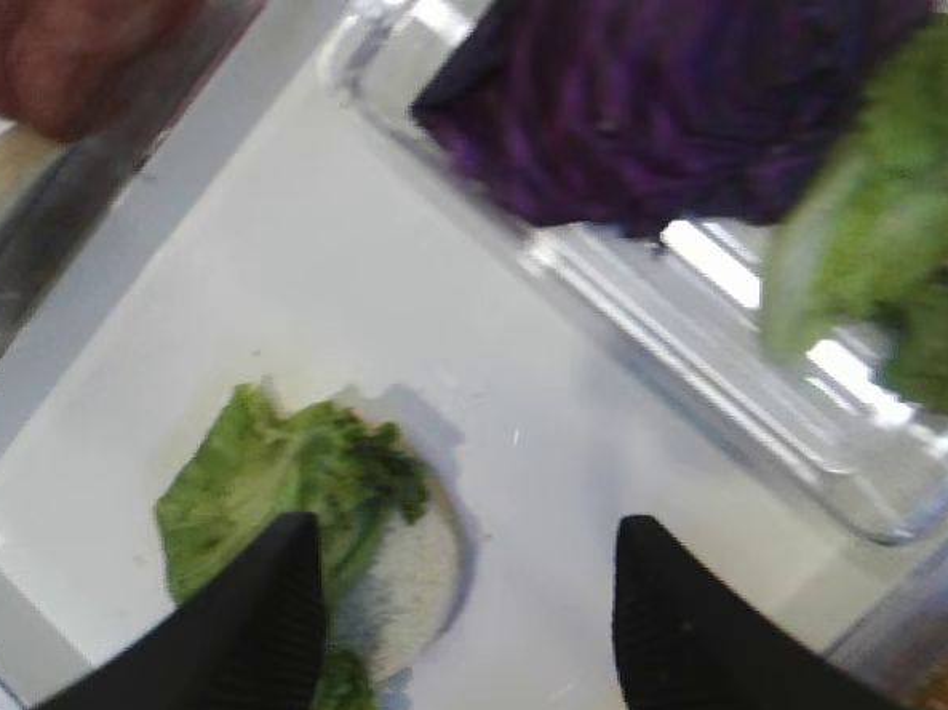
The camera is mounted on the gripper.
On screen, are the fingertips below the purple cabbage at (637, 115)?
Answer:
Yes.
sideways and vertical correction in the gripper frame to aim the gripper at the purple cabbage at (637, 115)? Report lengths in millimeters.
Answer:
The in-plane displacement from the gripper axis to the purple cabbage at (637, 115) amounts to 44 mm right and 58 mm up.
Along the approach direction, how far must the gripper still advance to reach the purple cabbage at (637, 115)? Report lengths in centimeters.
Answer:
The forward offset of the purple cabbage at (637, 115) from the gripper's fingertips along the approach axis is 11.4 cm.
